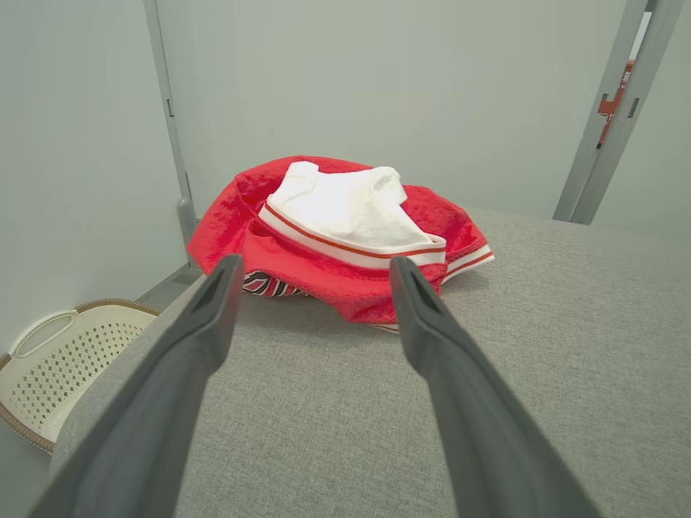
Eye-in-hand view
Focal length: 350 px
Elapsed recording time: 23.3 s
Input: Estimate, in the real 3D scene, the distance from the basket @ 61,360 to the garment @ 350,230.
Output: approximately 24.1 inches
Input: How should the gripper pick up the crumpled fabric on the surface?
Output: The gripper should pinch a raised fold of the fabric gently and lift it slowly to avoid snagging or stretching it.
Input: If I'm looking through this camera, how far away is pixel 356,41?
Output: approximately 27.8 inches
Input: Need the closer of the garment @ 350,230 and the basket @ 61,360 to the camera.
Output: the garment
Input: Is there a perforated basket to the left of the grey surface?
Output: Yes, a perforated basket is visible to the left of the grey surface.
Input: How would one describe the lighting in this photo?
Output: The lighting is bright and fairly even, with only soft shadows.
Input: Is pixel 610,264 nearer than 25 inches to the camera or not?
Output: yes
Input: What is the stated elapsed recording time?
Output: The stated elapsed recording time is 23.3 seconds.
